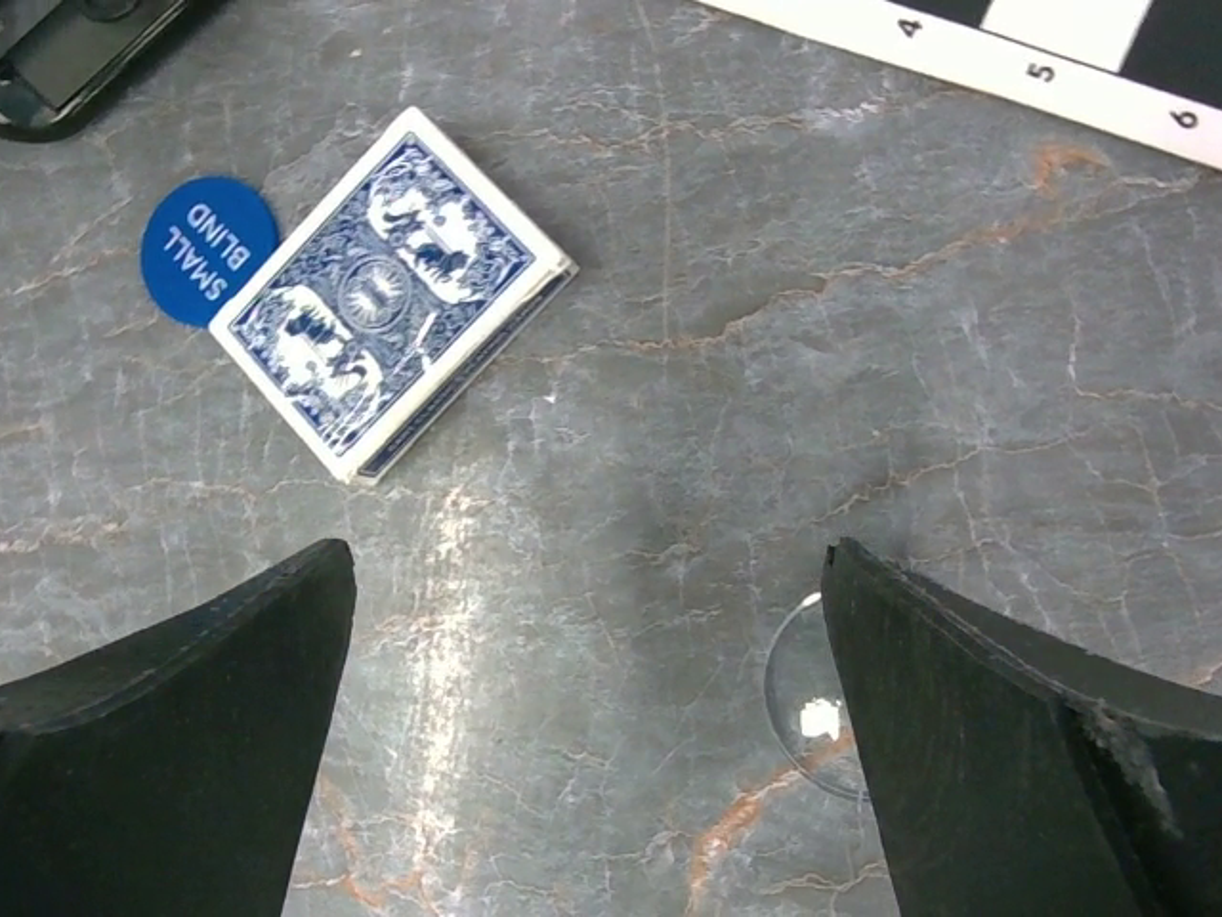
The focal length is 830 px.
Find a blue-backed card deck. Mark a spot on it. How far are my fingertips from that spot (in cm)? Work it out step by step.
Where the fingertips would meet: at (586, 554), depth ≈ 15.0 cm
Blue-backed card deck: at (417, 268), depth ≈ 23.2 cm
Ahead = object depth − fingertip depth = 23.2 − 15.0 = 8.2 cm
Right of the fingertips ≈ -4.9 cm
Down from the fingertips ≈ -7.1 cm
Straight-line distance = √(ahead² + right² + down²) = √(8.2² + (-4.9)² + (-7.1)²) = 11.9 cm
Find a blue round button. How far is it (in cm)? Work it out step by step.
Pixel: (209, 243)
Edge pixels: (152, 297), (252, 190)
Span in pixels = √((252 − 152)² + (297 − 190)²) = 146 px
Physical span ≈ 4.8 cm
Depth = focal length × physical span / span in pixels = 830 × 4.8 / 146 = 27.3 cm
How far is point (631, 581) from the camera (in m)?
0.235
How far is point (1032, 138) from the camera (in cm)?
22.0
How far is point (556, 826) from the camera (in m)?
0.235
